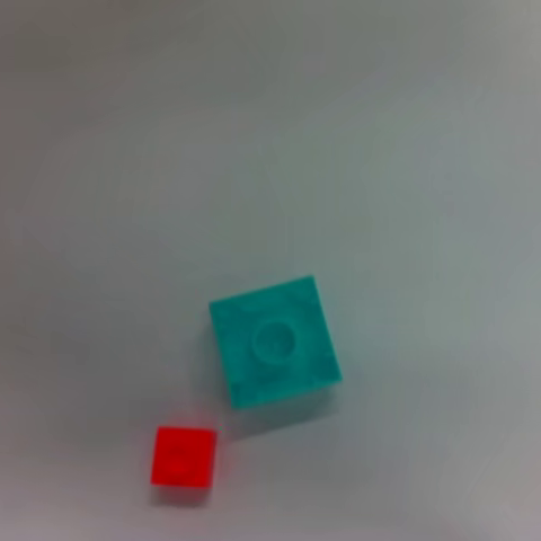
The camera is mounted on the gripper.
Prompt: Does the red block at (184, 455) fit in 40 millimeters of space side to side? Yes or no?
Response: yes

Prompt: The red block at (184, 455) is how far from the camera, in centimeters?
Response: about 20.0 centimeters

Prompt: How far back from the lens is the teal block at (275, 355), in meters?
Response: about 0.204 meters

